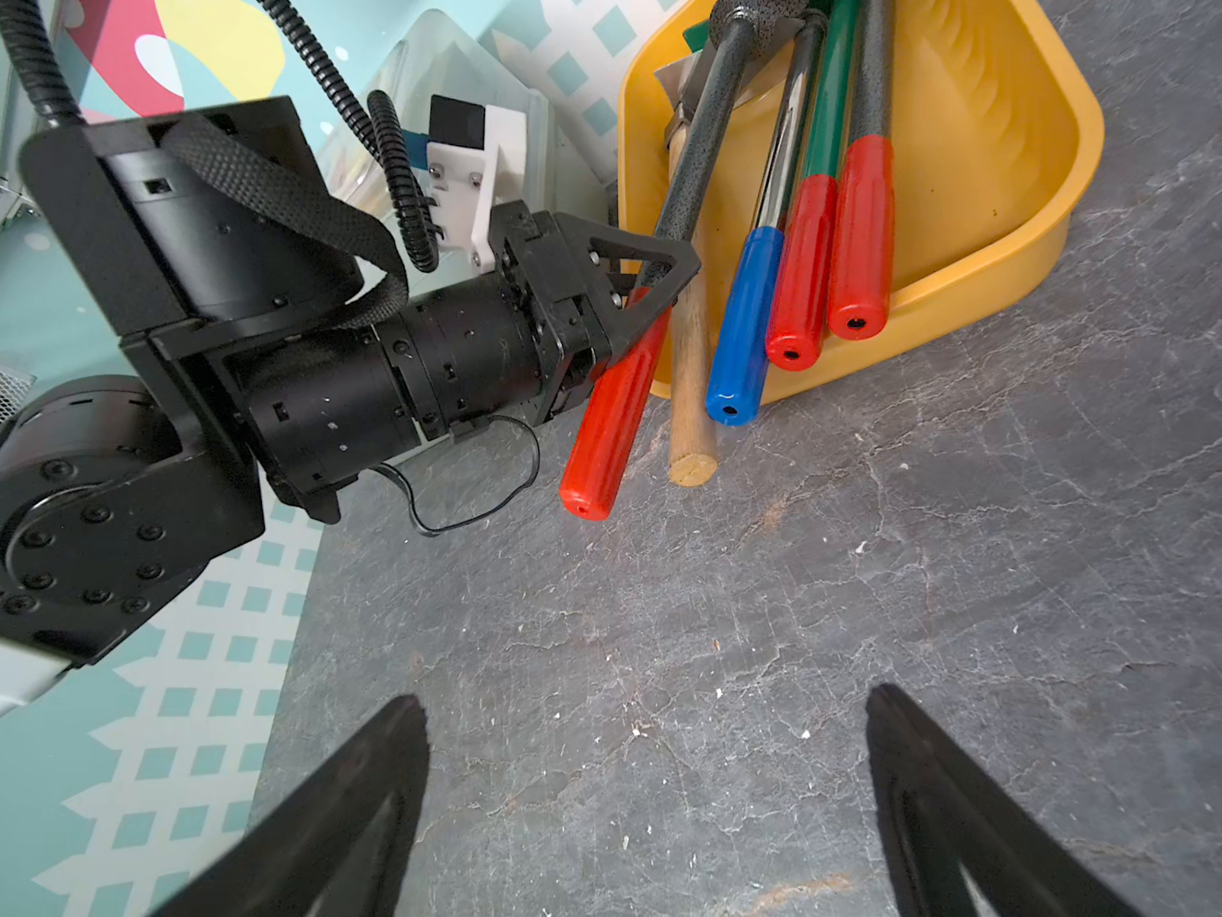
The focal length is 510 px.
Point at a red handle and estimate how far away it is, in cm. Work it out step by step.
Position in the image: (864, 199)
Opposite edges: (835, 235), (892, 239)
Span in pixels = √((892 − 835)² + (239 − 235)²) = 57 px
Real span ≈ 2.5 cm
Depth = focal length × real span / span in pixels = 510 × 2.5 / 57 = 22.4 cm
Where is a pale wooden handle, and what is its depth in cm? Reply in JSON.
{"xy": [690, 431], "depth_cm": 24.4}
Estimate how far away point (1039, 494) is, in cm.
24.0
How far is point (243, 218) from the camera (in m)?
0.152
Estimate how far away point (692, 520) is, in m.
0.354
